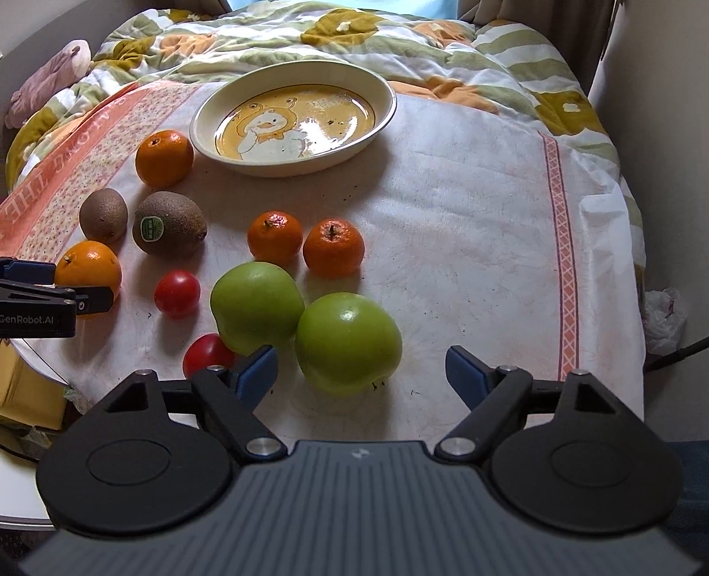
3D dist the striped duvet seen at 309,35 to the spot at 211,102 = 758 millimeters
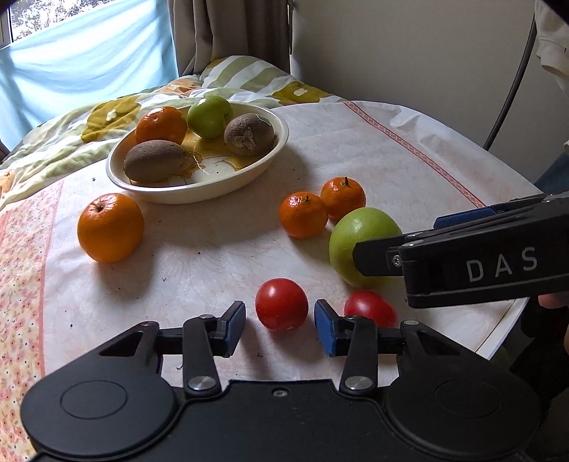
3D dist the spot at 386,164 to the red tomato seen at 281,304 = 233 millimeters
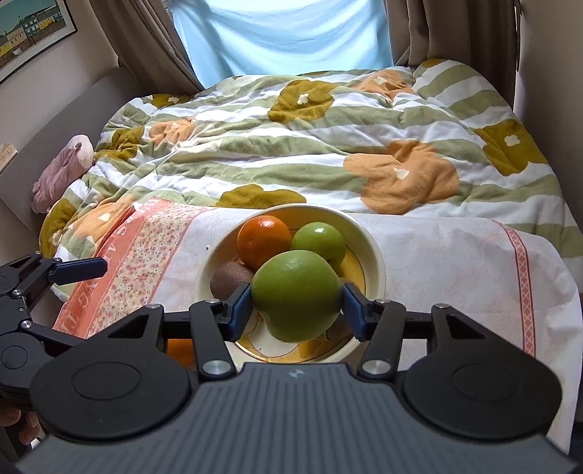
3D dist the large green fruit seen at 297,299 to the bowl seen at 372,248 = 163 millimeters
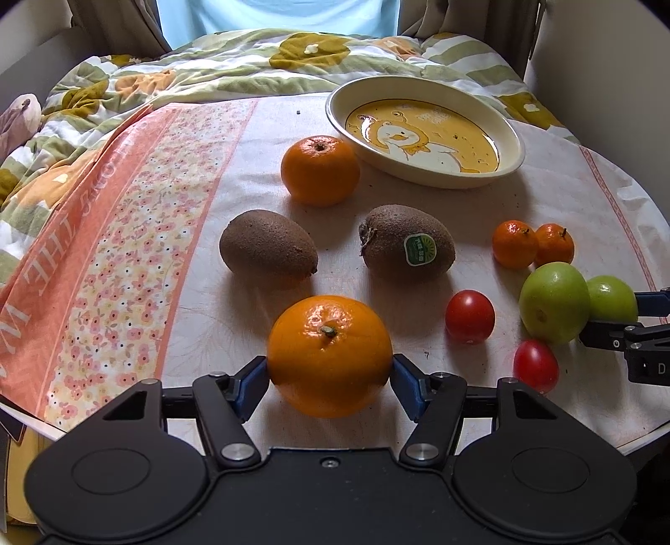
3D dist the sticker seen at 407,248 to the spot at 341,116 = 186 millimeters
